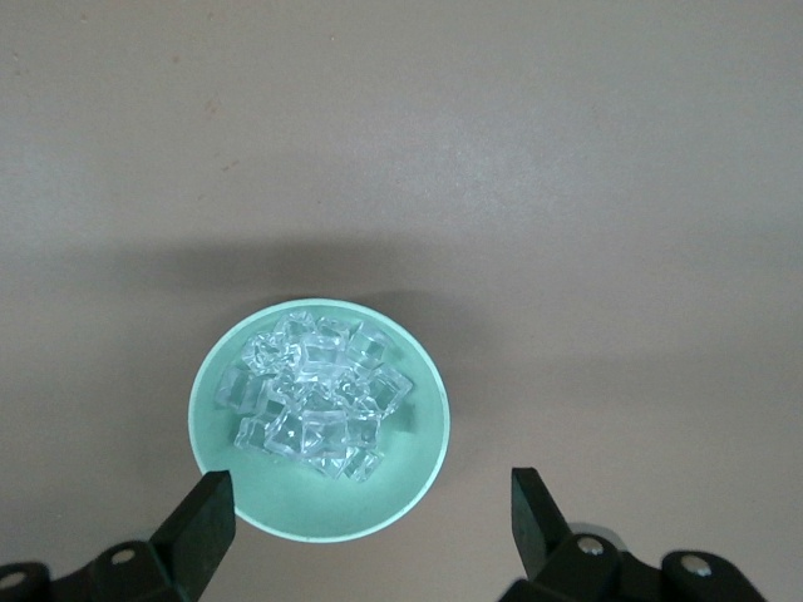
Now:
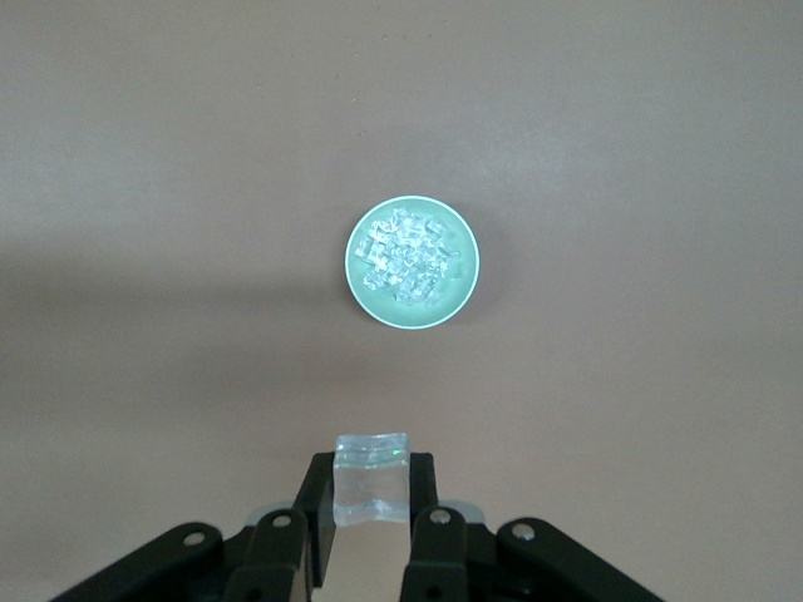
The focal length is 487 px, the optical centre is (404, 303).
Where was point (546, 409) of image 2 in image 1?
out of view
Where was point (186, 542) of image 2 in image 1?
on the gripper
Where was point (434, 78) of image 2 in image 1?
[361, 65]
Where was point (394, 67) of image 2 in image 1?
[284, 43]
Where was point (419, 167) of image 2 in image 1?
[337, 229]
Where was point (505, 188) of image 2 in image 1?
[492, 266]
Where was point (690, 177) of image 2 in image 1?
out of view
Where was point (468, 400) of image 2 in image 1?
out of view
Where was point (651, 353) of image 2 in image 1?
[731, 526]
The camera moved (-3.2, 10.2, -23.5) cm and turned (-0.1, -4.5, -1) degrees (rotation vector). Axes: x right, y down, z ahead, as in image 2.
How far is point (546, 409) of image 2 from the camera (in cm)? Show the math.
Same point in image 1: out of view, so can't triangulate
Estimated depth ≈ 56.7 cm
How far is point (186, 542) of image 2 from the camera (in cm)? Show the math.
Same point in image 1: it moves with the camera, so can't triangulate
Estimated depth ≈ 10.6 cm
